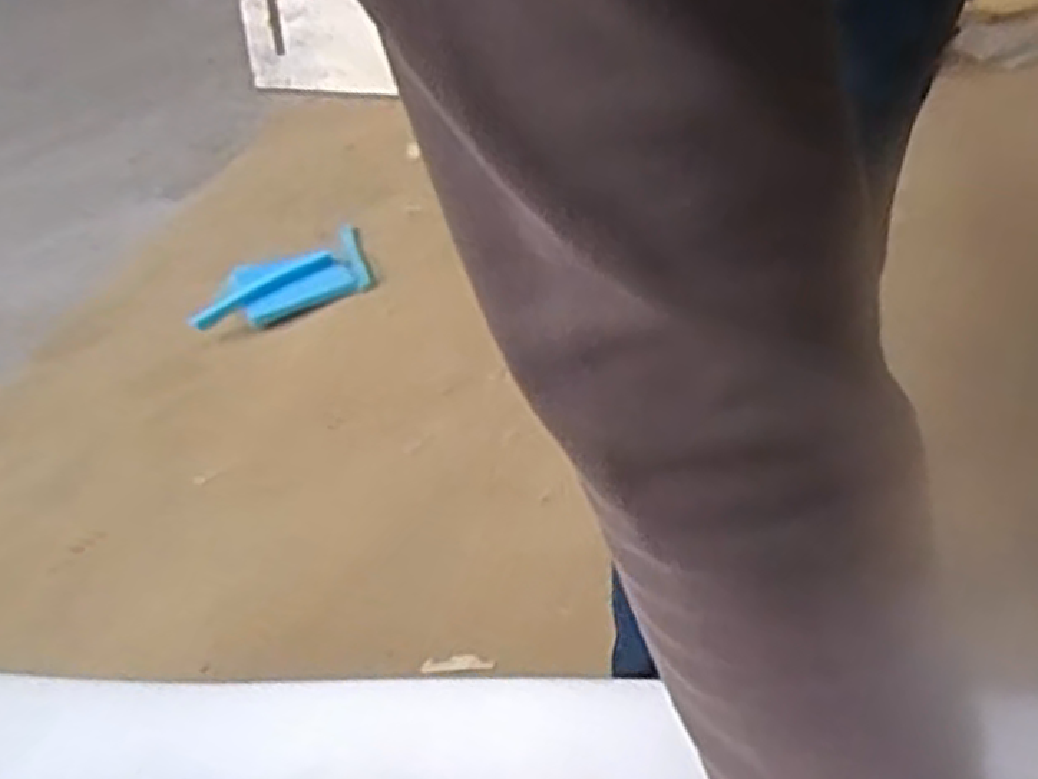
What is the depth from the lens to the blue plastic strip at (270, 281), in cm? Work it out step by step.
Opposite edges: (188, 324), (367, 256)
Physical size parallel to the image plane ≈ 29.3 cm
Apparent size = √((367 - 188)² + (324 - 256)²) = 191 px
Focal length ≈ 1110 px
Depth = focal length × physical size / apparent size = 1110 × 29.3 / 191 = 170.3 cm
